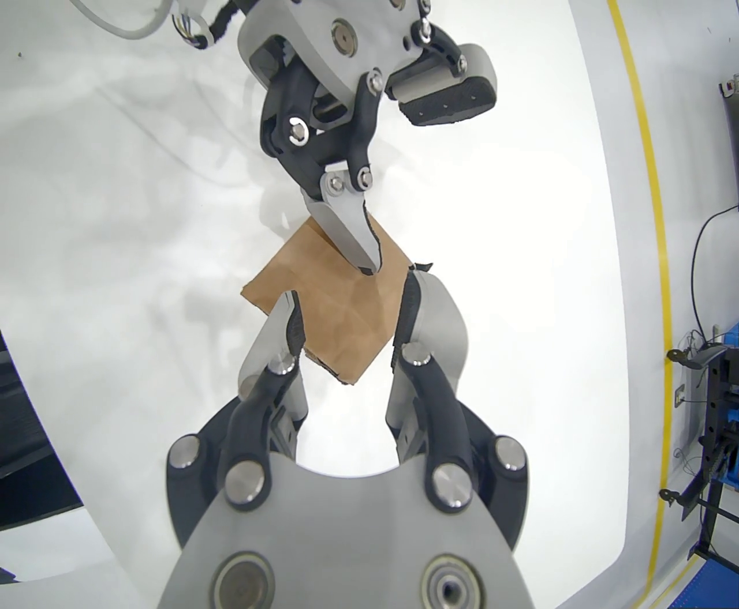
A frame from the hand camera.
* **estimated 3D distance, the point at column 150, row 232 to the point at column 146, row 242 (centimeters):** 0.8
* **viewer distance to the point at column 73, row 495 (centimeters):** 40.0
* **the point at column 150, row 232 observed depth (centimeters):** 20.3
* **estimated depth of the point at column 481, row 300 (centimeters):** 27.7
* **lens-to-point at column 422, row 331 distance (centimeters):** 9.1
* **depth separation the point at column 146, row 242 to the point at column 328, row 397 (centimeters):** 4.4
